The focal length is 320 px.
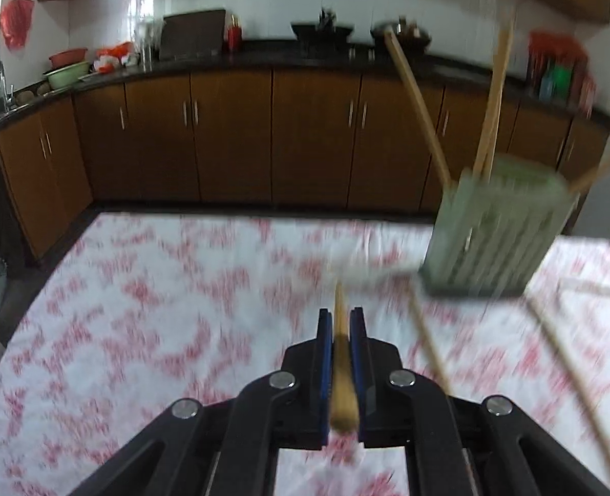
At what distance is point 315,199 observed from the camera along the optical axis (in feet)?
5.150

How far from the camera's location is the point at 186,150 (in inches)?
56.42

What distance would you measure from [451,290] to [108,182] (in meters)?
1.867

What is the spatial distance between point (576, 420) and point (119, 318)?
0.462 metres

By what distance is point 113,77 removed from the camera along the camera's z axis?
4.082 feet

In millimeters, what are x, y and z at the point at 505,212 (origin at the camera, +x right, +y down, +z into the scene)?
(178, -31, 239)

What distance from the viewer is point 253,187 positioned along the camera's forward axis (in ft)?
5.068

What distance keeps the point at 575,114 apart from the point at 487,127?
5.717 feet

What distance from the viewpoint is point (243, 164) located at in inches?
57.97

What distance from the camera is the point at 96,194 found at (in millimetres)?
1613

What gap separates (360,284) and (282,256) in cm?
9.7

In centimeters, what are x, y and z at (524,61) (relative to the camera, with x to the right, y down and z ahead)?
(142.5, -125.4, 143.8)

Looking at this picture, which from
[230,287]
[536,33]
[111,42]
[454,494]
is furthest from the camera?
[111,42]

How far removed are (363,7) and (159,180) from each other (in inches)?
59.31

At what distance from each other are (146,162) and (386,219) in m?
1.318

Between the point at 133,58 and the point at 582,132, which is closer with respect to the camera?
the point at 582,132

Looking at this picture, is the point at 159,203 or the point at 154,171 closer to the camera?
the point at 154,171

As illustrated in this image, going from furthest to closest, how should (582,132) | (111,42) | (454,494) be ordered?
(111,42), (582,132), (454,494)

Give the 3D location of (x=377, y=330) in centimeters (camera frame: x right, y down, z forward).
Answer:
(6.7, 7.8, 28.5)

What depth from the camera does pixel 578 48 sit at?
1.142 meters

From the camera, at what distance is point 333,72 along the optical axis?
1.187 meters

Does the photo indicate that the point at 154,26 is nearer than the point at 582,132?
No

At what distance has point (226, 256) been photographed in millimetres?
363
